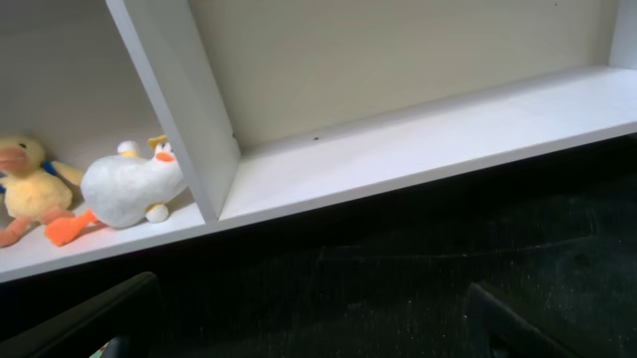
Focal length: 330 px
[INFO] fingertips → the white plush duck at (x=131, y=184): 290 millimeters
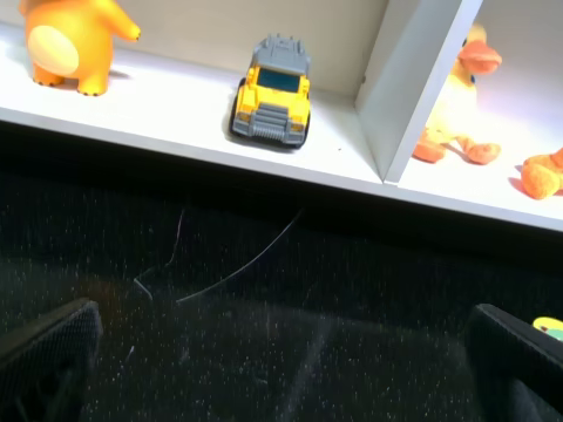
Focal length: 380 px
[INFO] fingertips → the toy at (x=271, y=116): 212 millimeters
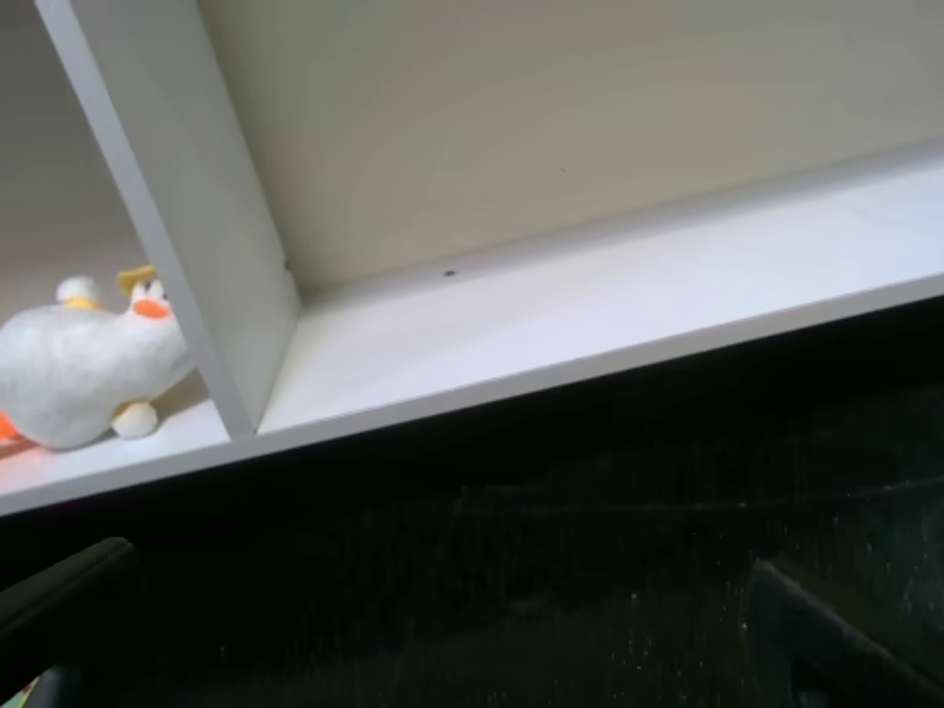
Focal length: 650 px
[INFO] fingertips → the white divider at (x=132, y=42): 282 millimeters
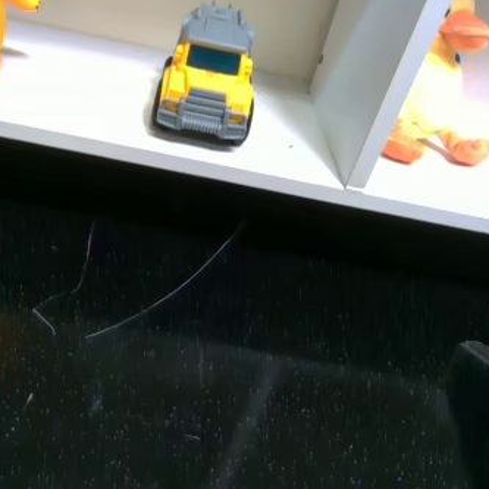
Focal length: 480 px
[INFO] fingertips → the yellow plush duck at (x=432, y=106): 328 millimeters
